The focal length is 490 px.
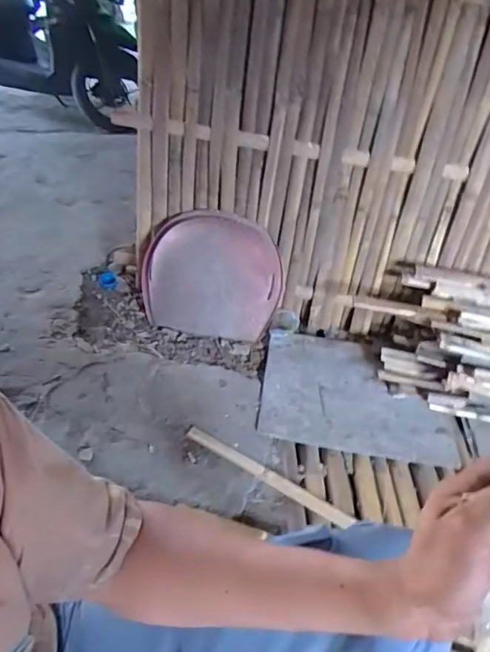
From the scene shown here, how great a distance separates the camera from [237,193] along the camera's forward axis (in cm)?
158.1

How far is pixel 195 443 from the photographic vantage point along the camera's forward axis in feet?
4.193

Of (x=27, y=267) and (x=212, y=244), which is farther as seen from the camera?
(x=27, y=267)

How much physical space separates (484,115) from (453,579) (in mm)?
1428

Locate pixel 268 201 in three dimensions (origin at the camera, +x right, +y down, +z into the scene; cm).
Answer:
(7.5, -40.1, 156.8)

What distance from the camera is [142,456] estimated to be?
1247 millimetres

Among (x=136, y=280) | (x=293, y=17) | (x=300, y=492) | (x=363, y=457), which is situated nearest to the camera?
(x=300, y=492)

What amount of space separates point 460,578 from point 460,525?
0.031m

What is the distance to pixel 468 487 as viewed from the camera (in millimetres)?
342

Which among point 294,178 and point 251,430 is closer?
point 251,430

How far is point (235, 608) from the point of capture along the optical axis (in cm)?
38.4

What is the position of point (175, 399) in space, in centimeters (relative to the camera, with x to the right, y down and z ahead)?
(-19.5, 20.7, 137.2)

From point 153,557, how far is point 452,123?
1.421 m

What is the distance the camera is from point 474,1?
1.282 m

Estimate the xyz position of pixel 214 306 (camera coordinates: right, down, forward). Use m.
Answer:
(-0.101, -0.065, 1.610)

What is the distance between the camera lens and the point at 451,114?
1.401m

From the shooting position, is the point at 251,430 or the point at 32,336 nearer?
the point at 251,430

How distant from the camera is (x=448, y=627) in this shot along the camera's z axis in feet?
1.064

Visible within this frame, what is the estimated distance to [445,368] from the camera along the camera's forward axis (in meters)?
1.449

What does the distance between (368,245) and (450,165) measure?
32.5 centimetres

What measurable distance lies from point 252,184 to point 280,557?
1.316 meters

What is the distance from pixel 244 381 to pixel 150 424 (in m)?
0.332

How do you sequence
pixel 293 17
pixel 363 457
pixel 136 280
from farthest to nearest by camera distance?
pixel 136 280, pixel 293 17, pixel 363 457
